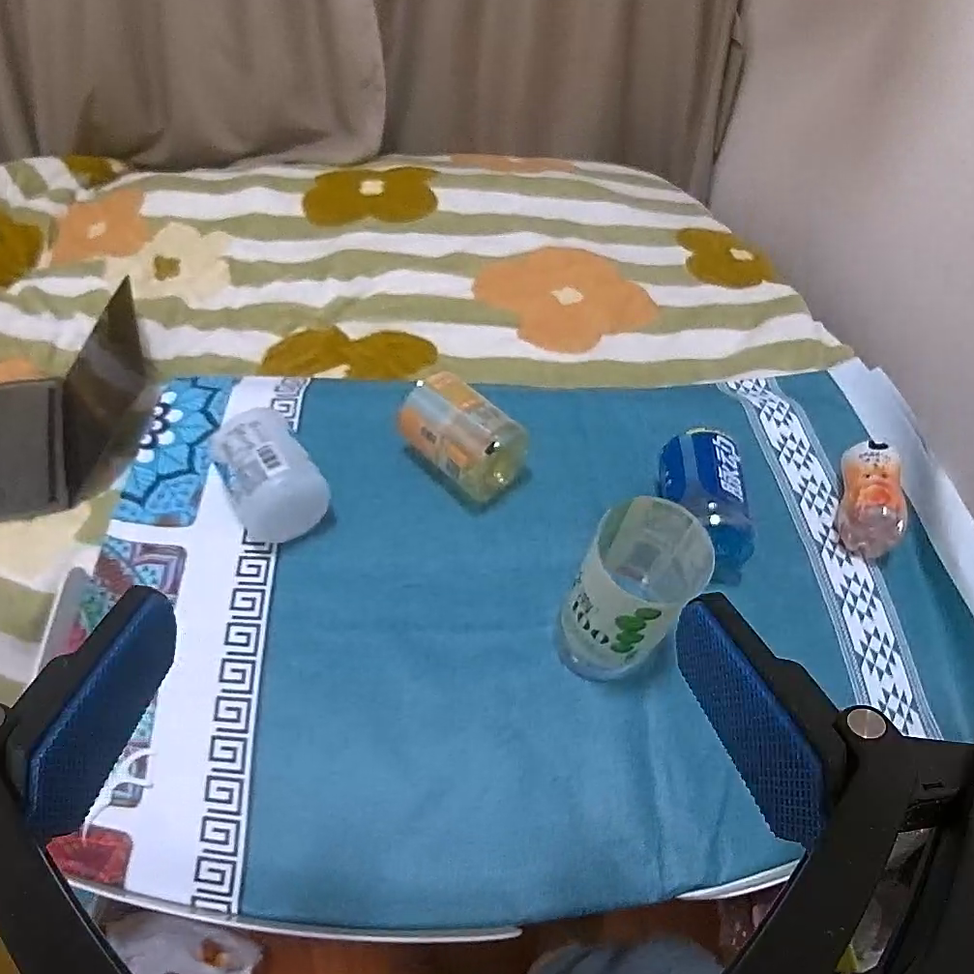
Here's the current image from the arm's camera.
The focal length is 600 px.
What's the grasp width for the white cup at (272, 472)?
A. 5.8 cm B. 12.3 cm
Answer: A
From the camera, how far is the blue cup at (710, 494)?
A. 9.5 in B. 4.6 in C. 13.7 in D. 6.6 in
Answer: C
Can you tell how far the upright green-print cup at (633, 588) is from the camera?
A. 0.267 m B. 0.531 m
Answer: A
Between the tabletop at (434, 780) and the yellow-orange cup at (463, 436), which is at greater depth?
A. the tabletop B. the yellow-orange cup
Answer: B
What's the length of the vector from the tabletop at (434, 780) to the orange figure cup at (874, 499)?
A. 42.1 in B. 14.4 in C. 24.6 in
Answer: B
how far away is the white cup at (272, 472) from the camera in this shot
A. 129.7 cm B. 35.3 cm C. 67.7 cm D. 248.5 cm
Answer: B
